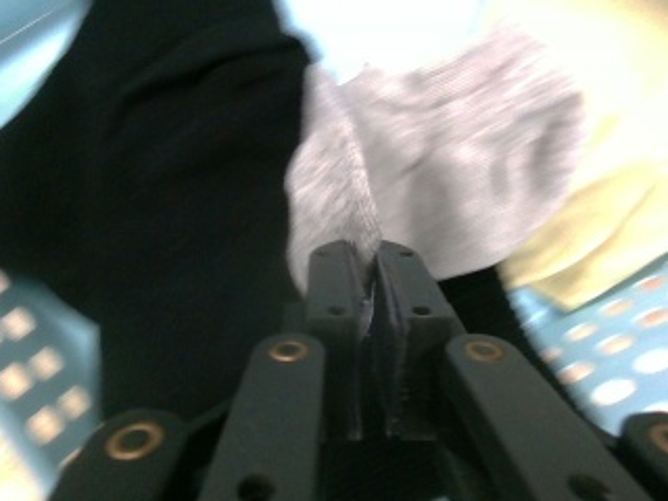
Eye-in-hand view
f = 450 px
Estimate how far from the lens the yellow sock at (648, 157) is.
about 6.2 inches

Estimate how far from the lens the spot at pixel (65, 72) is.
about 5.6 inches

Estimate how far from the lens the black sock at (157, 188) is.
about 5.7 inches

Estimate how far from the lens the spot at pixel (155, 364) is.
about 5.8 inches

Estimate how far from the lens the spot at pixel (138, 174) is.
about 5.6 inches

